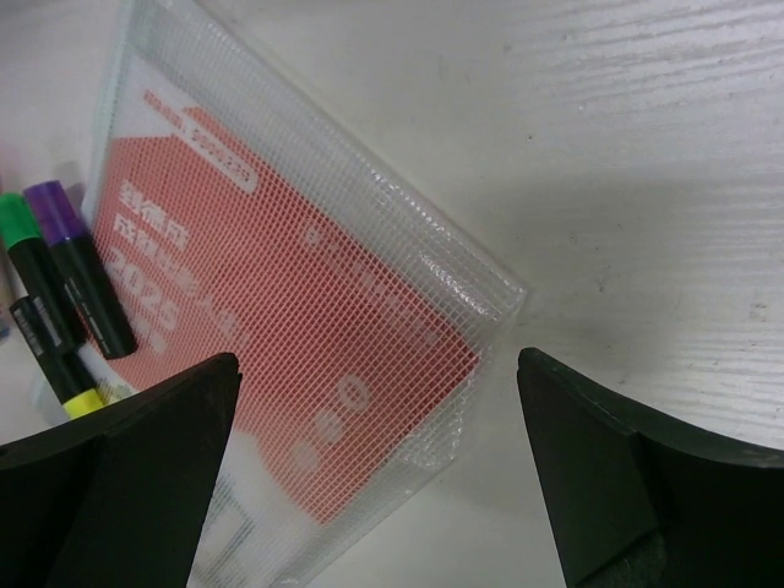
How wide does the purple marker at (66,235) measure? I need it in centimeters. 2
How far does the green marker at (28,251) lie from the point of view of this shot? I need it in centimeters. 30
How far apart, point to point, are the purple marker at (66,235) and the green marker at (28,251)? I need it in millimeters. 55
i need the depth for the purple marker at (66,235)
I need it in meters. 0.26
